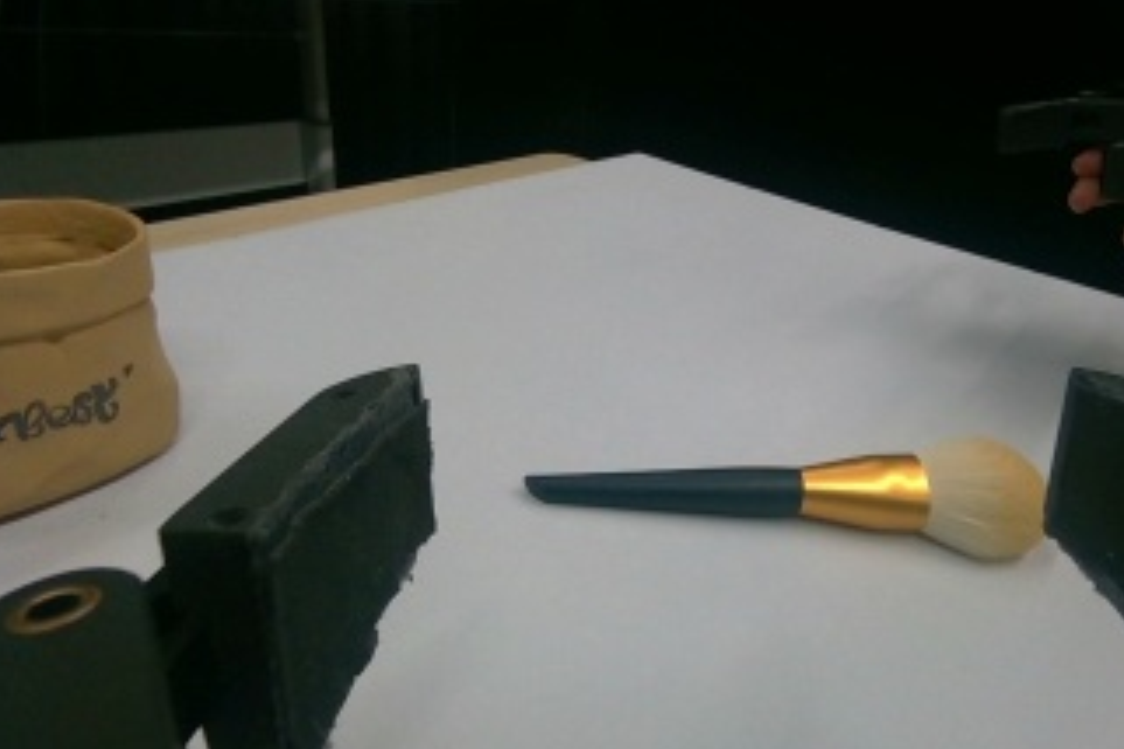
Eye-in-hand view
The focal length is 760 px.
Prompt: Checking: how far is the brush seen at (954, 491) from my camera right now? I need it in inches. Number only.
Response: 10.5

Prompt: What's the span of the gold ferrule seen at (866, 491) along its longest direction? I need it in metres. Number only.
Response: 0.045

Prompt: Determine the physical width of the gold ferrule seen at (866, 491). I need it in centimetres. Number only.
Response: 2.5

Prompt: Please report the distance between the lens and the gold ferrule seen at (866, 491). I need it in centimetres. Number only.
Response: 26.9

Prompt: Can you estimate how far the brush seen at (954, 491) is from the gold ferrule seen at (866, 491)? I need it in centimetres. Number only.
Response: 3.0

